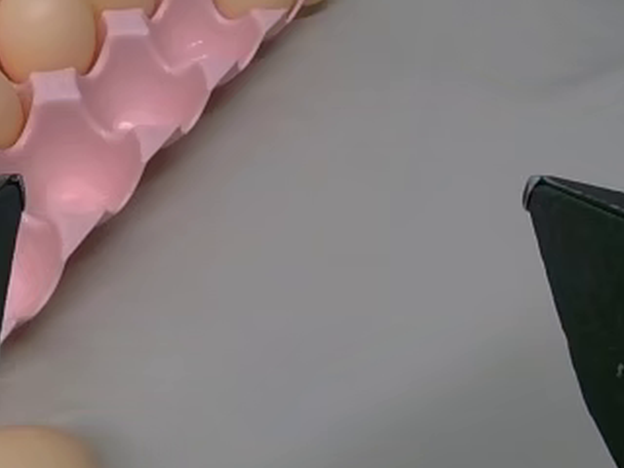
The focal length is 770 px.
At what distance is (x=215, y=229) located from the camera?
0.268 metres

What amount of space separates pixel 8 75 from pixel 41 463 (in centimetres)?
15.1

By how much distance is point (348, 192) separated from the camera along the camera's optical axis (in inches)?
11.40

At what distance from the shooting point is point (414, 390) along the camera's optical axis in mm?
244

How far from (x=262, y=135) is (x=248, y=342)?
0.093 meters

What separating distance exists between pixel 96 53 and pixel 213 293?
0.105 meters

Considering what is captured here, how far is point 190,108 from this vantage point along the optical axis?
277mm

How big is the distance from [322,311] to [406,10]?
176mm

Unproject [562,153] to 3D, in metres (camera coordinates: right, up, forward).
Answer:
(0.099, 0.033, 0.321)

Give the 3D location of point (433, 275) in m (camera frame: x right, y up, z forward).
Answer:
(0.041, -0.014, 0.272)

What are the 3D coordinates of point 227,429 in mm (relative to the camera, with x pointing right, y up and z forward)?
(-25, -56, 225)

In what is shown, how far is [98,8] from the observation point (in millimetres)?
286

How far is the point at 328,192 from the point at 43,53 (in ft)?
0.381

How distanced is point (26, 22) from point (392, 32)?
16.9 cm

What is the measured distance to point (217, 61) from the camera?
29.0cm

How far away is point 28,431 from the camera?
0.616ft

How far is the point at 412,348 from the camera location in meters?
0.253

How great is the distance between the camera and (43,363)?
0.226 meters
